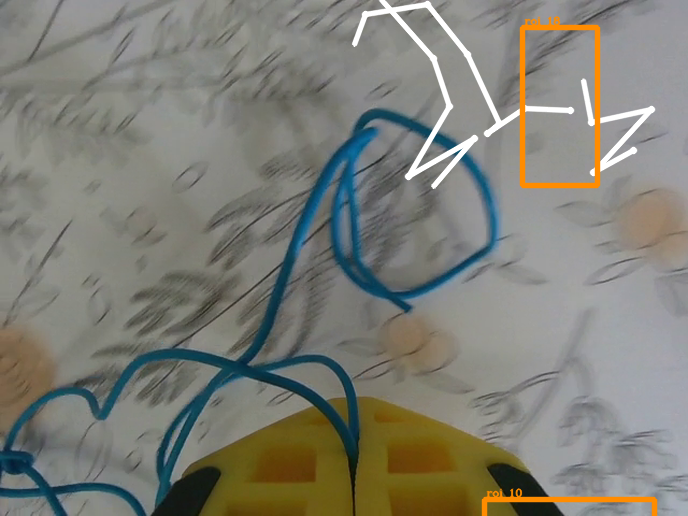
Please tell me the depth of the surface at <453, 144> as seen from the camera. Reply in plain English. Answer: The surface at <453, 144> has a depth from the camera of 0.090 metres.
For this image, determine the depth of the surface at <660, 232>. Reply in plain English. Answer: The surface at <660, 232> has a depth from the camera of 0.090 metres.
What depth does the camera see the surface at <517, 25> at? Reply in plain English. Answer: In this image, the depth of the surface at <517, 25> is roughly 0.085 metres.
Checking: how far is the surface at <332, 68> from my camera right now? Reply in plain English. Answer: Measured from the camera, the surface at <332, 68> is 0.089 metres away.
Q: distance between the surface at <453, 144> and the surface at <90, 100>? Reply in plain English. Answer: The vector from the surface at <453, 144> to the surface at <90, 100> has a length of 0.082 metres.
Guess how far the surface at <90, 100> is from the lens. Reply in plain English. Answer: The estimated depth of the surface at <90, 100> from the camera is 0.095 metres.
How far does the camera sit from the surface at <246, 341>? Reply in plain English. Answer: Along the camera's viewing axis, the surface at <246, 341> is 0.101 metres out.
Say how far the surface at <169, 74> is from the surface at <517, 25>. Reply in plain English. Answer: Measured point to point, the surface at <169, 74> and the surface at <517, 25> are 0.075 metres apart.
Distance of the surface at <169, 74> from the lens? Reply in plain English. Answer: The surface at <169, 74> appears at a camera distance of 0.092 metres.
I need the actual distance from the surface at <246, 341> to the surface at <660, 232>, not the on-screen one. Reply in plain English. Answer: From the surface at <246, 341> to the surface at <660, 232> it is 0.096 metres.
